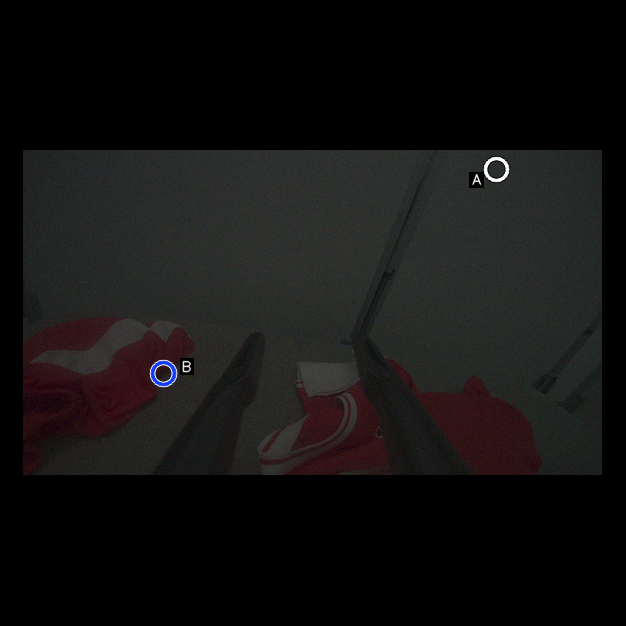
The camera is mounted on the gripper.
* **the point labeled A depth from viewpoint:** 0.583 m
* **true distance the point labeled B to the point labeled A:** 0.899 m
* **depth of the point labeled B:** 0.264 m
